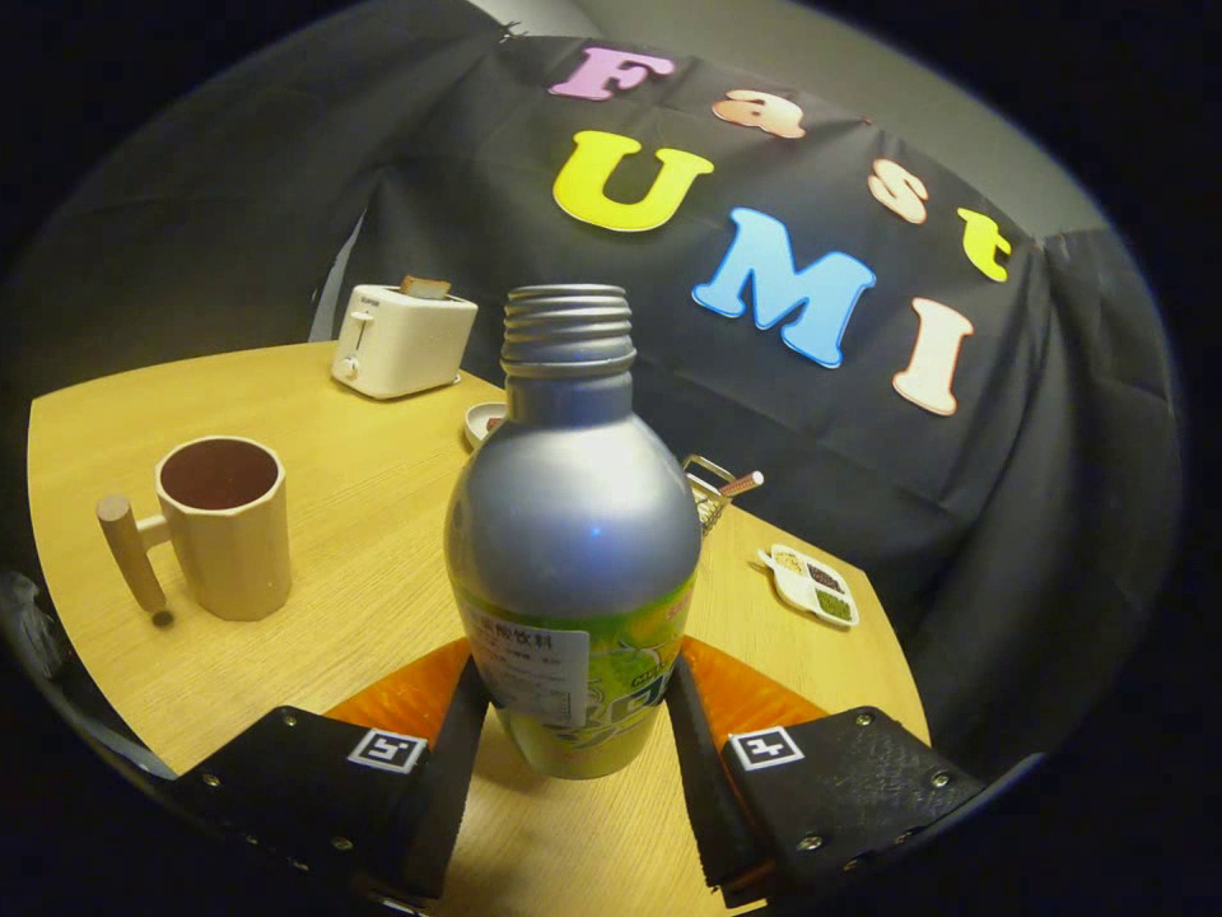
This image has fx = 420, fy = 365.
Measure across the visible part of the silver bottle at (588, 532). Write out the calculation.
Real size ≈ 5.7 cm
Opposite edges: (453, 494), (699, 564)
Size in the image = sqrt((699 - 453)^2 + (564 - 494)^2) = 256 px
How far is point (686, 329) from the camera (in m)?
0.73
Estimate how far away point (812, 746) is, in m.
0.06
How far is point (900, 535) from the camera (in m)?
0.68
